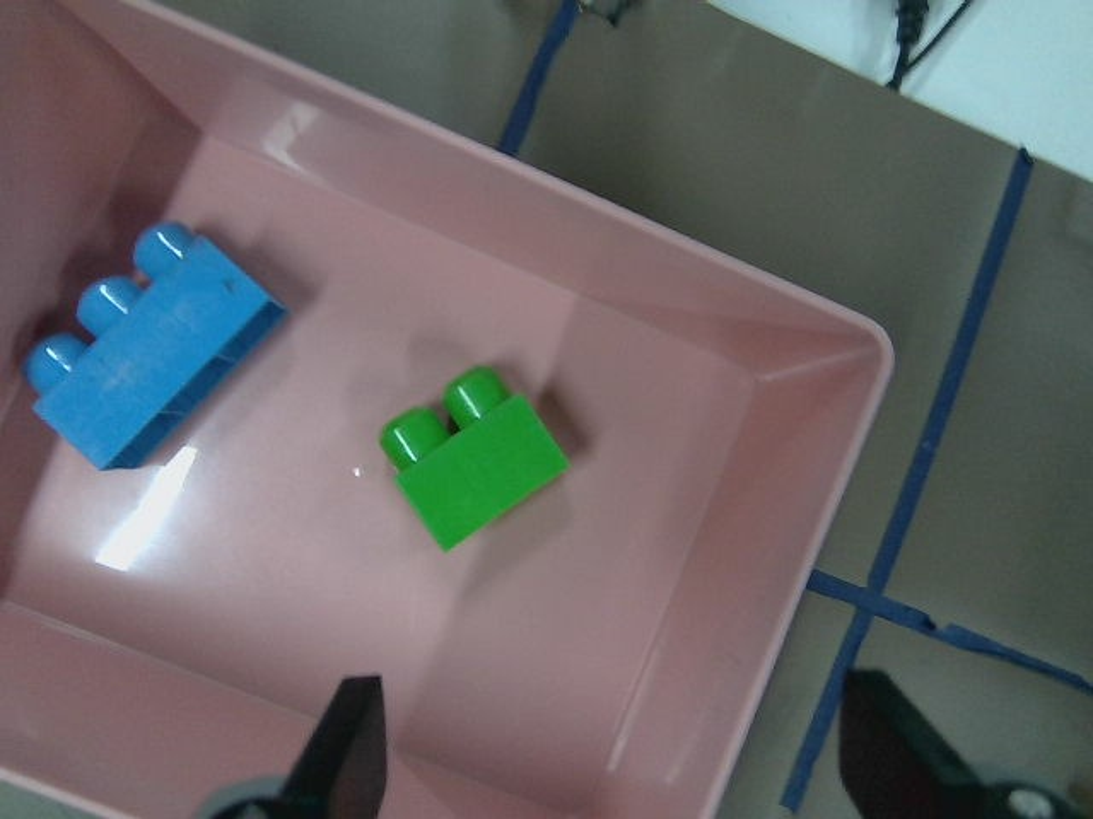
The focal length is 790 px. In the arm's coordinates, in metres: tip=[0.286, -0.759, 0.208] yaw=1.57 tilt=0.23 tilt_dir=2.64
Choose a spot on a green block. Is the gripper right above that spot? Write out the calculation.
Green block: at (461, 478)
Going straight down, the gripper lands at: (529, 579)
Error right in the image ≈ -0.030 m
Error up in the image ≈ 0.046 m
Image right, in the arm's axes = (cos(yaw), sin(yaw)) = (cos(1.57), sin(1.57)) = (0.001, 1.000)
Image up, in the arm's axes = (-sin(yaw), cos(yaw)) = (-1.000, 0.001)
Move = error right * image right + error up * image up = -0.030 * (0.001, 1.000) + 0.046 * (-1.000, 0.001) = (-0.046, -0.030) m
New position = tip + move = (0.286, -0.759) + (-0.046, -0.030) = (0.240, -0.789) m
Length of the move = sqrt((-0.046)^2 + (-0.030)^2) = 0.055 m
Lined up (within 0.02 m)? 0.055 >= 0.02, so no
